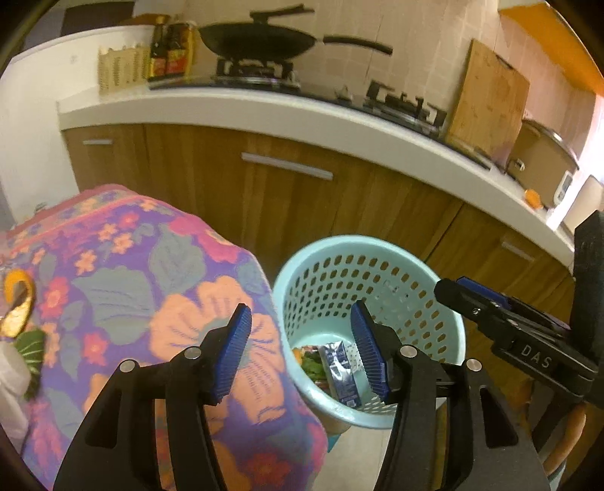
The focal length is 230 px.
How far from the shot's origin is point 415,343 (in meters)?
0.337

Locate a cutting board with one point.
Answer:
[487,102]

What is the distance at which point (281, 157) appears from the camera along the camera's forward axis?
334 mm

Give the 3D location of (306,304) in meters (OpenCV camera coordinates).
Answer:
(0.007, 0.094, 0.393)

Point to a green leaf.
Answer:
(32, 348)

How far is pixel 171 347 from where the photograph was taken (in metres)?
0.135

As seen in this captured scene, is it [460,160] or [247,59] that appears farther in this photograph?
[247,59]

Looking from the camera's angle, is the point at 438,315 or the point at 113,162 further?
the point at 113,162

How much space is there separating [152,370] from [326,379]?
368 millimetres

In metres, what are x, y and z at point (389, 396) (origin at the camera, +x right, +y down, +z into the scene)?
(0.029, 0.048, 0.062)

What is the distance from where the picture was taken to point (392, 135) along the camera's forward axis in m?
0.264

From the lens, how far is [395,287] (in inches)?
14.68

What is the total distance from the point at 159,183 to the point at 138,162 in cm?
7.1

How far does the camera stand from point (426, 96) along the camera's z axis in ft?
2.027

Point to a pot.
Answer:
(543, 159)

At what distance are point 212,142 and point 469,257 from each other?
0.522 metres

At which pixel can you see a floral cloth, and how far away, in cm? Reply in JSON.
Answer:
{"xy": [132, 272], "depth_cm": 16.7}

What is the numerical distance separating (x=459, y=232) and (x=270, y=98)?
0.389 m

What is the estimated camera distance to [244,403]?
12.1 centimetres

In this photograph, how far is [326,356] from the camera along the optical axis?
0.374 metres

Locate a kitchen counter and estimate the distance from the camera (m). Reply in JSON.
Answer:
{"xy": [302, 113], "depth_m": 0.270}

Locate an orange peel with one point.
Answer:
(19, 302)

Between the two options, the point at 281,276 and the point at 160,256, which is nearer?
the point at 160,256
